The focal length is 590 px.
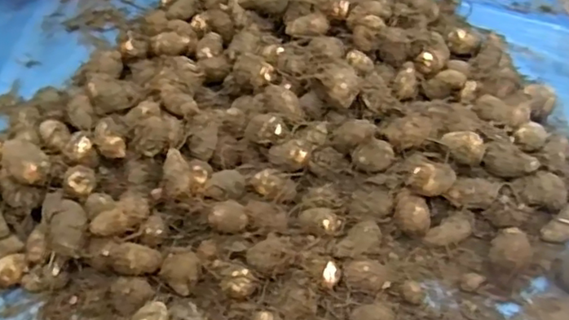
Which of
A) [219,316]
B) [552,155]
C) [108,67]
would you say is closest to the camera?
[219,316]

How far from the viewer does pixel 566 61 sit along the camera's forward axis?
32.47 inches

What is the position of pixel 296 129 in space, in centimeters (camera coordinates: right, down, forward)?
(1.4, -3.5, 67.5)

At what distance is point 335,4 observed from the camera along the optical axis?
79.1 cm

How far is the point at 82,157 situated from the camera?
2.163 ft

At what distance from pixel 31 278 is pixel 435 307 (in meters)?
0.439

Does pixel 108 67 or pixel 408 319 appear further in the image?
pixel 108 67

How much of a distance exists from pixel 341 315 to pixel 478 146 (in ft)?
0.779

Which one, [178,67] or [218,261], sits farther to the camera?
[178,67]

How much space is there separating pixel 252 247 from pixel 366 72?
0.274 metres

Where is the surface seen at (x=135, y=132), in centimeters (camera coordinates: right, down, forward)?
(-16.2, -3.0, 64.9)

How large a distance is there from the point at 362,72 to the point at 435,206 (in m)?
0.198

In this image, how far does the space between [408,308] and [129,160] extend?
34.7 centimetres

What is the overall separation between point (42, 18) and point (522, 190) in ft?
2.287

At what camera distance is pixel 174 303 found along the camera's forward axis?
0.611 metres

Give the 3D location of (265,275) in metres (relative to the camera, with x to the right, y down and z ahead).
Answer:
(-0.020, 0.121, 0.609)

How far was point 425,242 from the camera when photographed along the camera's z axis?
64.9 cm

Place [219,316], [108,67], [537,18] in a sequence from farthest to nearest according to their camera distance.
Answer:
[537,18] > [108,67] > [219,316]

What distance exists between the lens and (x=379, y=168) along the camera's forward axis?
2.155ft

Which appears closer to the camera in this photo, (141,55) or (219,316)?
(219,316)

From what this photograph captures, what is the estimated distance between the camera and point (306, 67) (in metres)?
0.711

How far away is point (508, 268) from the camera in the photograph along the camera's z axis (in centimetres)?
61.2

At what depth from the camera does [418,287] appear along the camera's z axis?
61.2 cm
